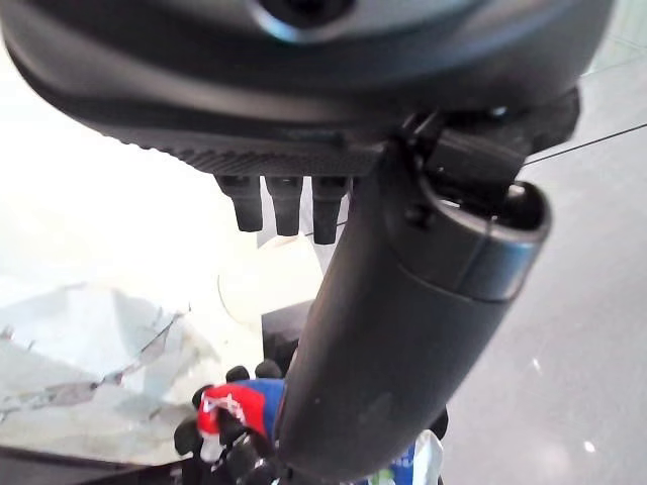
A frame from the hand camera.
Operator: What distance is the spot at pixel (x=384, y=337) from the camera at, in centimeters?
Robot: about 6.7 centimeters
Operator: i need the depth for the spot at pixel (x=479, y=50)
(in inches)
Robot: about 1.6 inches
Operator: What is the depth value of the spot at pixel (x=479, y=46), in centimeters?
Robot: about 4.1 centimeters
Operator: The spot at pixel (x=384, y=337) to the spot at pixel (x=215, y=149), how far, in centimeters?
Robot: about 5.4 centimeters
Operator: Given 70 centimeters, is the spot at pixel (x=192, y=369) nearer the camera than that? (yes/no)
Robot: yes
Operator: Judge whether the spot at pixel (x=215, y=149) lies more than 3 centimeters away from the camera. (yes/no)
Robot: yes
